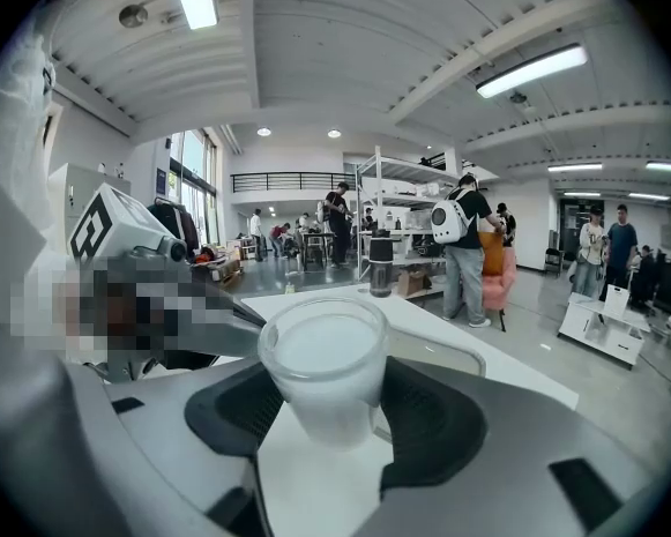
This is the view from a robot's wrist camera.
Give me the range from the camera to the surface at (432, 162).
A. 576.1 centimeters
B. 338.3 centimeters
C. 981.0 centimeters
A. 576.1 centimeters
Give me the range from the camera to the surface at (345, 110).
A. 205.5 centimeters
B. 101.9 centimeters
A. 205.5 centimeters
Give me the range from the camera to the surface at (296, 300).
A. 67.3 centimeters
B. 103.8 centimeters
A. 67.3 centimeters
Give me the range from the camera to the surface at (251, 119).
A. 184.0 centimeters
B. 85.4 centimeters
A. 184.0 centimeters
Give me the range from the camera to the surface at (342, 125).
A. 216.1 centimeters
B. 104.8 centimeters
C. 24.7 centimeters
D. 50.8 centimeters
A. 216.1 centimeters
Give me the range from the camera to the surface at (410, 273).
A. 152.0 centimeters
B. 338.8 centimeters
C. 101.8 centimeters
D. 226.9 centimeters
D. 226.9 centimeters
